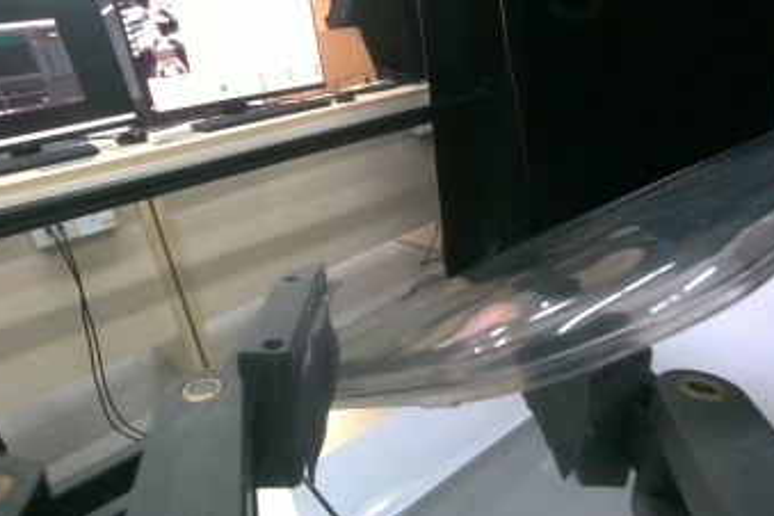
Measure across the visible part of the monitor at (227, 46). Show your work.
Physical span ~ 60.5 cm
Opposite edges: (125, 64), (315, 32)
Span in the image = sqrt((315 - 125)**2 + (64 - 32)**2) = 193 px
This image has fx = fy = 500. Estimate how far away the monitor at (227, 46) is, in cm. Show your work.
Depth = focal length * physical span / span in the image = 500 * 60.5 / 193 = 156.7 cm
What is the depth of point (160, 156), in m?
1.208
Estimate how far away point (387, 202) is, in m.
1.705
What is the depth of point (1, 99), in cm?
127.2
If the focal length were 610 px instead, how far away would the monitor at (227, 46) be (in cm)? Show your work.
Depth = focal length * physical span / span in the image = 610 * 60.5 / 193 = 191.2 cm
